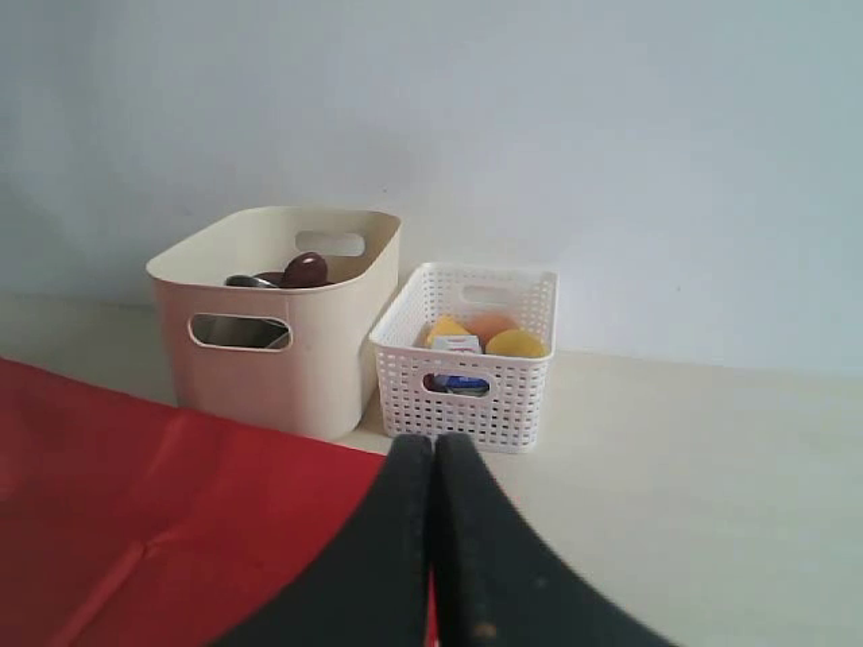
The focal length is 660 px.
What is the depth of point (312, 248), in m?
0.727
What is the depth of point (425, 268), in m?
0.693
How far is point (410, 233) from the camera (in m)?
0.701
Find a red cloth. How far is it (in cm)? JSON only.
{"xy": [154, 519], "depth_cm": 44.7}
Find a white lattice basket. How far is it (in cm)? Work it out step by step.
Position in the image: (502, 418)
Edge pixels: (375, 348), (547, 364)
Apparent size = √((547 − 375)² + (364 − 348)²) = 173 px
True size ≈ 13.3 cm
Distance = focal length × true size ÷ apparent size = 660 × 13.3 ÷ 173 = 50.7 cm
